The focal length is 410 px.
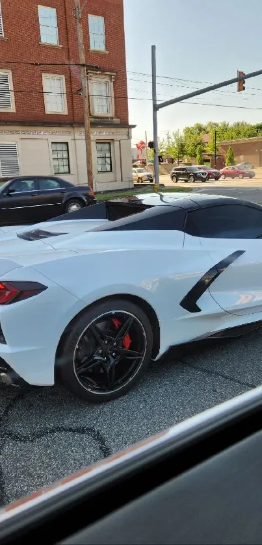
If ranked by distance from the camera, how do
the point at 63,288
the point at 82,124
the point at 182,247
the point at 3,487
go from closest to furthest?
1. the point at 3,487
2. the point at 63,288
3. the point at 182,247
4. the point at 82,124

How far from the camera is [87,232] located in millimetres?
3162

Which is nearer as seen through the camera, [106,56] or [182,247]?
[182,247]

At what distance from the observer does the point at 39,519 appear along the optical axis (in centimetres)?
74

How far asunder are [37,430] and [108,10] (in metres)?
27.9

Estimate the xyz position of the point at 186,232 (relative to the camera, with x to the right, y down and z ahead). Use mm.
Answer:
(442, -318, 3203)

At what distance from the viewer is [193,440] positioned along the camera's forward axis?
3.06 ft

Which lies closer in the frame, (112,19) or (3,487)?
(3,487)

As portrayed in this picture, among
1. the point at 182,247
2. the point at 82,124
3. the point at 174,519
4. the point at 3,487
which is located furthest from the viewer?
the point at 82,124

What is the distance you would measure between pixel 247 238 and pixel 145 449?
9.36 ft

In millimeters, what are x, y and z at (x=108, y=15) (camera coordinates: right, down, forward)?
(-1349, -15672, 24750)

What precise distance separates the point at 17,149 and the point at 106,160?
5.91m

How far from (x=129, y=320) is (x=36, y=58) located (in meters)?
24.3

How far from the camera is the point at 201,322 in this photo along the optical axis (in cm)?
309

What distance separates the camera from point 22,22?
2217 centimetres

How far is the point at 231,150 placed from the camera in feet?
222

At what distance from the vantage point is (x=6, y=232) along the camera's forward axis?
4.00 metres

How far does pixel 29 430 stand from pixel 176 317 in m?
1.24

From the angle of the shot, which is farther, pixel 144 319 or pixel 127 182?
pixel 127 182

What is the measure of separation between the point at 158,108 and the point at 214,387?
62.2 ft

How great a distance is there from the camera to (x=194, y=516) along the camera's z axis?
75 centimetres

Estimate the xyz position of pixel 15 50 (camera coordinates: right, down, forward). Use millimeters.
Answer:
(-6353, -12171, 22266)

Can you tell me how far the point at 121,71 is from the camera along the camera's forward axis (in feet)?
85.6
